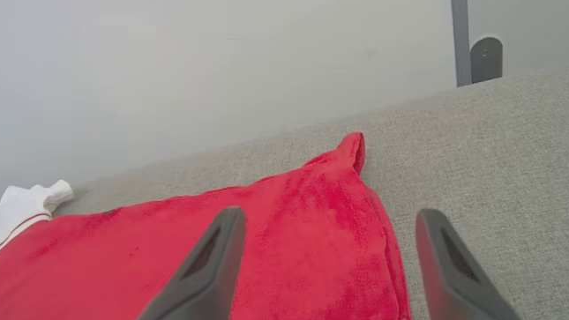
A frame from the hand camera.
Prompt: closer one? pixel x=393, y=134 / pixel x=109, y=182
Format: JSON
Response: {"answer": "pixel x=393, y=134"}

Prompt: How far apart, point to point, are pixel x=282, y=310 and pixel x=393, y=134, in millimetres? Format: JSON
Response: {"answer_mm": 166}

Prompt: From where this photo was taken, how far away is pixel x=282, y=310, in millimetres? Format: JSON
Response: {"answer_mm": 234}

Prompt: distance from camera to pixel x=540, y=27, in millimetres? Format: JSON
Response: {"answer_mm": 560}

